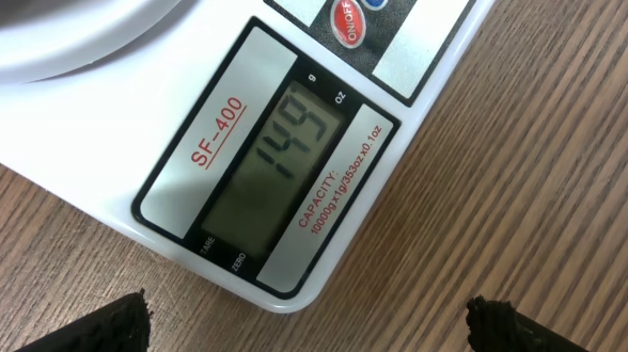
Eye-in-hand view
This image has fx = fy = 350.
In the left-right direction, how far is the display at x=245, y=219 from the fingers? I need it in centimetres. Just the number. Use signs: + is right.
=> -2.1
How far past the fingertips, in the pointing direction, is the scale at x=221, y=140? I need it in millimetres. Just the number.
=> 26
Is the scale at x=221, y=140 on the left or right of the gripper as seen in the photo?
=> left
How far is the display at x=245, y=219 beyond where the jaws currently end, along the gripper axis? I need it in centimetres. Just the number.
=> 1.9
